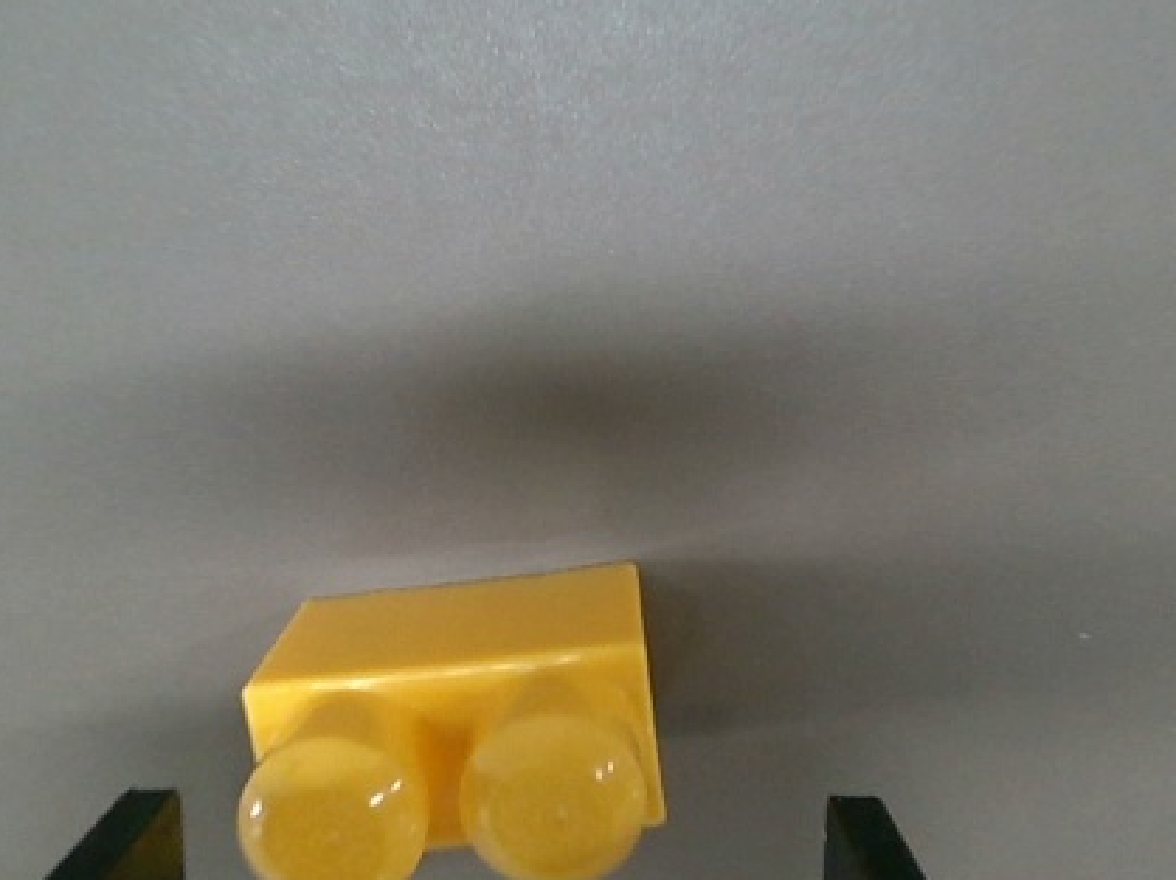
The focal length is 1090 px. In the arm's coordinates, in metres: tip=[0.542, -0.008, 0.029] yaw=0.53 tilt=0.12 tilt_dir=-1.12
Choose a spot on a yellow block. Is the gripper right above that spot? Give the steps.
Yellow block: at (471, 721)
Going straight down, the gripper lands at: (508, 820)
Offset right in the image ≈ -0.006 m
Offset up in the image ≈ 0.012 m
Image right, in the arm's axes = (cos(yaw), sin(yaw)) = (cos(0.53), sin(0.53)) = (0.863, 0.506)
Image up, in the arm's axes = (-sin(yaw), cos(yaw)) = (-0.506, 0.863)
Move = offset right · image right + offset up · image up = -0.006 · (0.863, 0.506) + 0.012 · (-0.506, 0.863) = (-0.011, 0.007) m
New position = tip + move = (0.542, -0.008) + (-0.011, 0.007) = (0.531, -0.001) m
Length of the move = √((-0.011)² + 0.007²) = 0.013 m
Lined up (within 0.02 m)? 0.013 < 0.02, so yes
